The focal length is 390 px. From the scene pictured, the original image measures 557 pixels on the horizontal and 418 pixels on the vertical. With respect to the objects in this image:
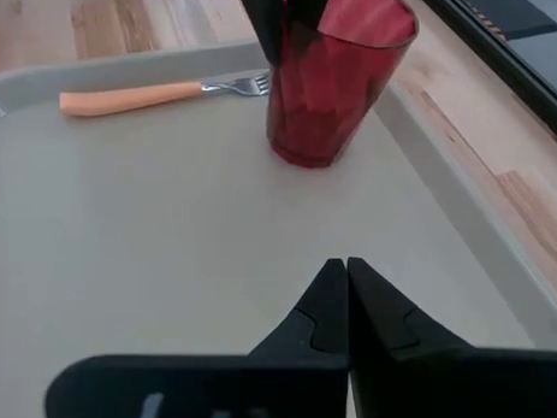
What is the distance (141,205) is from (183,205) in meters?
0.03

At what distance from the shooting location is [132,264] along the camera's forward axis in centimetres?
25.5

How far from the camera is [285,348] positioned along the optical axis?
0.06 meters

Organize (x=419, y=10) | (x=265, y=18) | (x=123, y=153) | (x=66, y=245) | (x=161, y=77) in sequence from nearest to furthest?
(x=265, y=18), (x=66, y=245), (x=123, y=153), (x=161, y=77), (x=419, y=10)

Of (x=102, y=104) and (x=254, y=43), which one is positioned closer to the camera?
(x=102, y=104)

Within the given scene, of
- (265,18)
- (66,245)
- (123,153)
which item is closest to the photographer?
(265,18)

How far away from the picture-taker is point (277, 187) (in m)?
0.30

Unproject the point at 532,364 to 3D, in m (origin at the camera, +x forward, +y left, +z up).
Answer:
(0.034, -0.023, -0.014)

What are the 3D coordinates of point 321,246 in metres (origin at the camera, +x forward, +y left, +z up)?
(0.271, -0.030, -0.026)

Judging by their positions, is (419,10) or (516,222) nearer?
(516,222)

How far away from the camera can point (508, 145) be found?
0.34 meters

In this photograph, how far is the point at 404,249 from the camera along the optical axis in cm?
27.4

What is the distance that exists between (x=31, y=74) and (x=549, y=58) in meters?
2.43

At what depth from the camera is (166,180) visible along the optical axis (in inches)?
11.58

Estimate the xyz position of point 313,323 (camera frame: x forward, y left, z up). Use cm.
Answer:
(6.8, -0.6, -2.0)

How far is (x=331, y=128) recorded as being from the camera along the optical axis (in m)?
0.27

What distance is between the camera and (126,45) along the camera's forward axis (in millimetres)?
381

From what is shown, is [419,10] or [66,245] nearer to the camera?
[66,245]

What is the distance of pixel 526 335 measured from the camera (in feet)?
0.80

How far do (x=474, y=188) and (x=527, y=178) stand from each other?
7.5 cm

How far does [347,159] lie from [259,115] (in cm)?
8.5

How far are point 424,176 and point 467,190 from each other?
0.121 feet

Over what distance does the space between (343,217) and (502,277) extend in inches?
4.61
